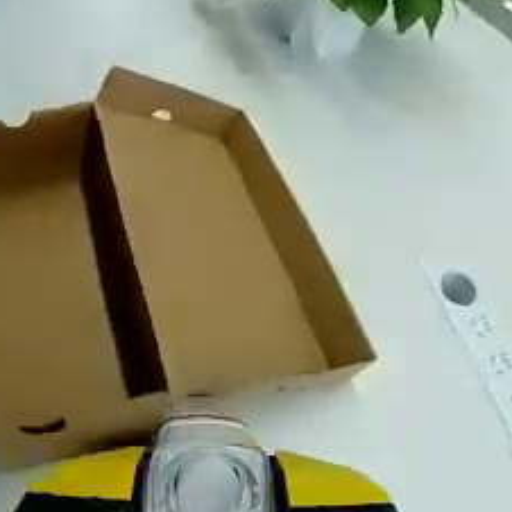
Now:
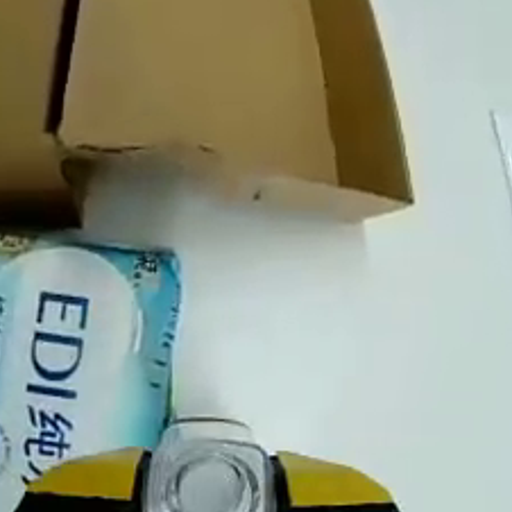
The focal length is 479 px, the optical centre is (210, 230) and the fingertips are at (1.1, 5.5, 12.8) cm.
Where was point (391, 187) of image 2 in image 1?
[360, 354]
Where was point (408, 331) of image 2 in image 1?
[402, 438]
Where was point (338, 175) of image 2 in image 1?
[327, 361]
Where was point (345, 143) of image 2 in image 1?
[323, 334]
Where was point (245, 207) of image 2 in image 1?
[275, 396]
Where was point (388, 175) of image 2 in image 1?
[356, 347]
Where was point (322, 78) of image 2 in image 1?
[293, 290]
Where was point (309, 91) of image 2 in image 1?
[288, 305]
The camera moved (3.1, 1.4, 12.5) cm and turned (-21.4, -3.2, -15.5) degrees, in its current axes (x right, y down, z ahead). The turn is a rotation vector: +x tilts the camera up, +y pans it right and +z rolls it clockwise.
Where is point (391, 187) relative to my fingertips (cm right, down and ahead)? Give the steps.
Same point in image 1: (360, 354)
Lens distortion: too large to triangulate
Estimated depth ≈ 22.3 cm
Right of the camera ≈ 8.8 cm
Down from the camera ≈ -2.1 cm
From the fingertips = (right, down, depth) - fingertips = (8.8, -2.1, 22.3) - (1.1, 5.5, 12.8) = (7.7, -7.6, 9.5) cm
Between the fingers? no
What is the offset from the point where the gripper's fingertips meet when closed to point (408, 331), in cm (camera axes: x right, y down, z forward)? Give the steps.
Same point in image 1: (402, 438)
Lens distortion: too large to triangulate
Estimated depth ≈ 24.1 cm
Right of the camera ≈ 10.8 cm
Down from the camera ≈ 5.5 cm
From the fingertips = (right, down, depth) - fingertips = (10.8, 5.5, 24.1) - (1.1, 5.5, 12.8) = (9.7, 0.0, 11.3) cm
Between the fingers? no
